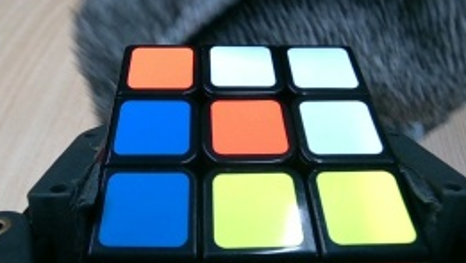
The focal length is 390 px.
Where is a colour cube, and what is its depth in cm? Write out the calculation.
Position in the image: (256, 244)
Edges: (100, 195), (406, 195)
Size in pixels = 406 - 100 = 306 px
Real size: about 6.0 cm
Distance = focal length * real size / size in pixels = 390 * 6.0 / 306 = 7.6 cm
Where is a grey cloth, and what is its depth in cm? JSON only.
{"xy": [400, 2], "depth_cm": 10.8}
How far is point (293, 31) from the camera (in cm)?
11.4
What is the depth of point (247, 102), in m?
0.087
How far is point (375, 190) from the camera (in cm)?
7.7
